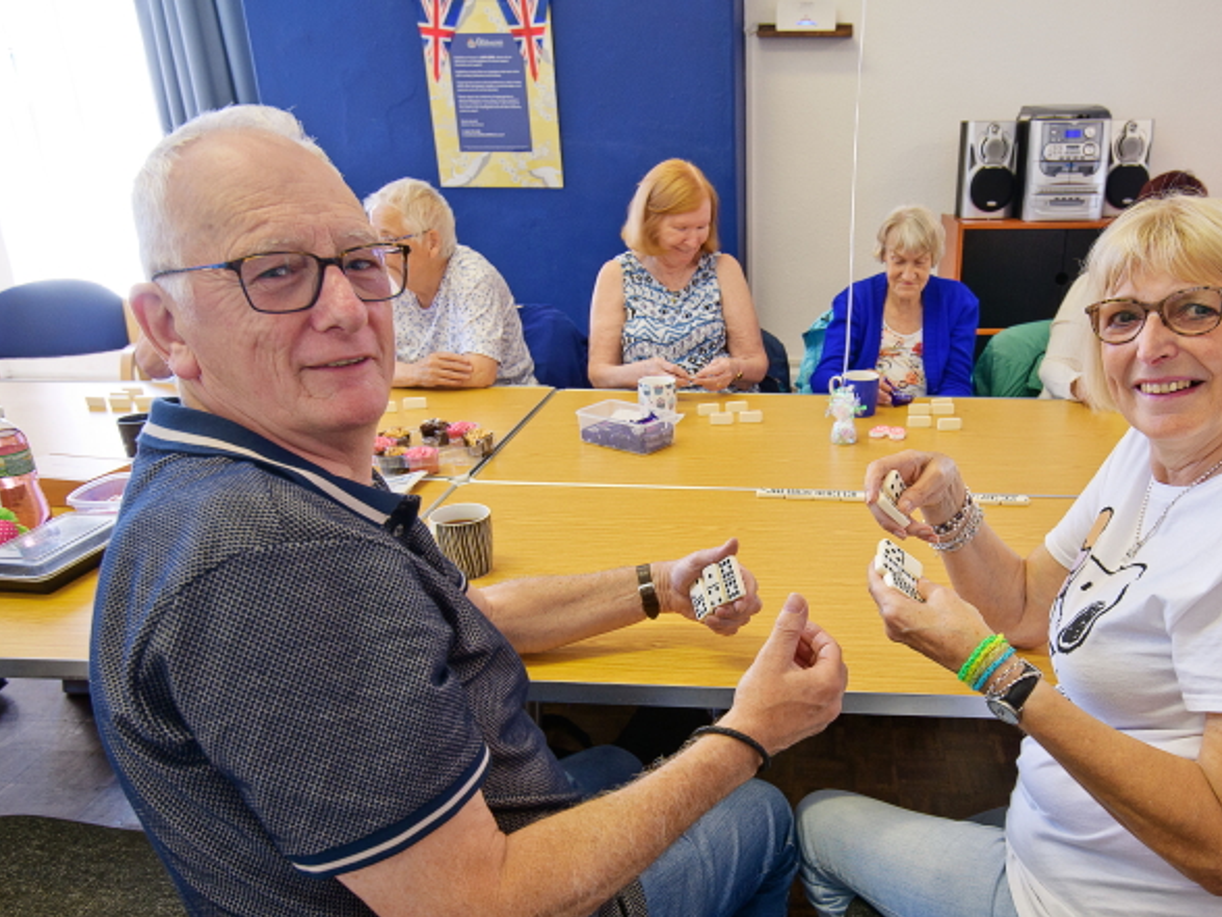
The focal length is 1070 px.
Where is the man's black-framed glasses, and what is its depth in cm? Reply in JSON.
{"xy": [310, 273], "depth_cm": 83.0}
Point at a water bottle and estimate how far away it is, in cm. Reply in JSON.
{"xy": [13, 468], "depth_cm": 145.4}
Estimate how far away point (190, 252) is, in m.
0.789
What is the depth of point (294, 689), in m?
0.669
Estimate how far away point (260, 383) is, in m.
0.812
